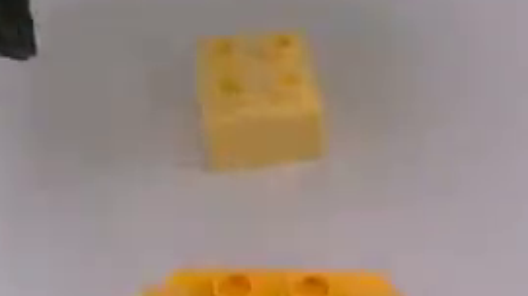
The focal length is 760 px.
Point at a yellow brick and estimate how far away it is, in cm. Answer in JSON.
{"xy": [262, 104], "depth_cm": 20.4}
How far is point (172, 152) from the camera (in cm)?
21.9
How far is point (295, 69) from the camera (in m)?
0.21
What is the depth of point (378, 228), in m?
0.20
